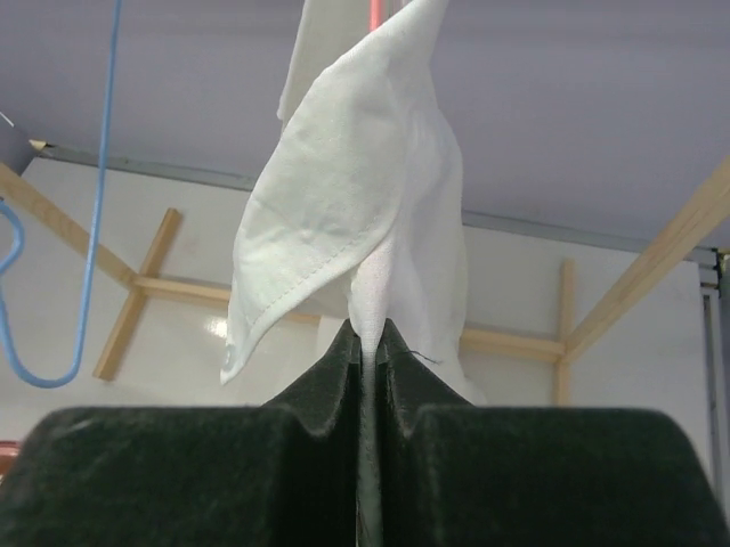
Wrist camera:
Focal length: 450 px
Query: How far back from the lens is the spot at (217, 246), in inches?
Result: ~27.2 in
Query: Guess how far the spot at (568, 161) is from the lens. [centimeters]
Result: ~55.7 cm
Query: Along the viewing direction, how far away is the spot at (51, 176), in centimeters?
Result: ~78.9 cm
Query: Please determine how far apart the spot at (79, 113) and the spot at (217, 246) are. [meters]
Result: ~0.333 m
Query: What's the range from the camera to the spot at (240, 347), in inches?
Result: ~6.5 in
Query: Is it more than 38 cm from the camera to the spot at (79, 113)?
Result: yes
